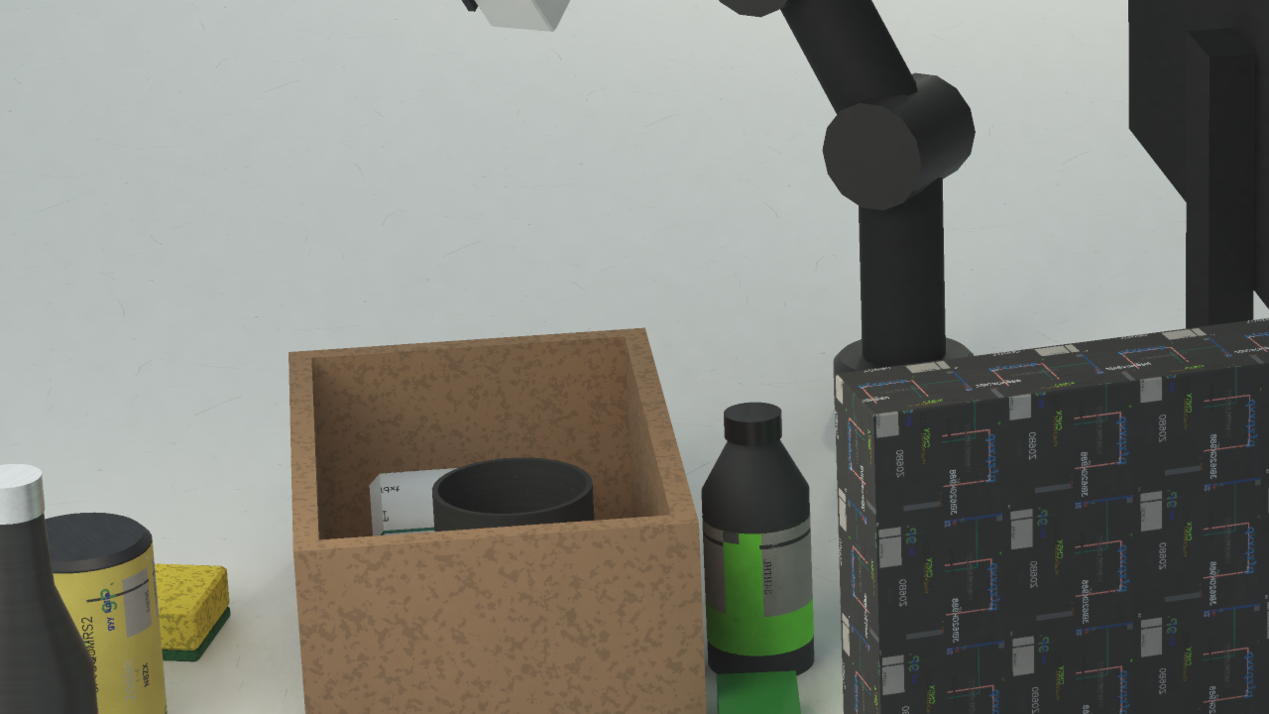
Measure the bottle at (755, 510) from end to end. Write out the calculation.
Physical size: about 14.0 cm
Endpoints: (752, 403), (761, 671)
Size in the image = sqrt((761 - 752)^2 + (671 - 403)^2) = 268 px
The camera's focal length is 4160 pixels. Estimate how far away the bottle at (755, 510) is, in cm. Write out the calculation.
Depth = focal length * physical size / size in the image = 4160 * 14.0 / 268 = 217.3 cm
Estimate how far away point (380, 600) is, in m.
2.053
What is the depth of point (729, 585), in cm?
215.0
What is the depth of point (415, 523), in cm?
223.6
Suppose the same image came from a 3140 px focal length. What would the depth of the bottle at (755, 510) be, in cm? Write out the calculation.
Depth = focal length * physical size / size in the image = 3140 * 14.0 / 268 = 164.0 cm
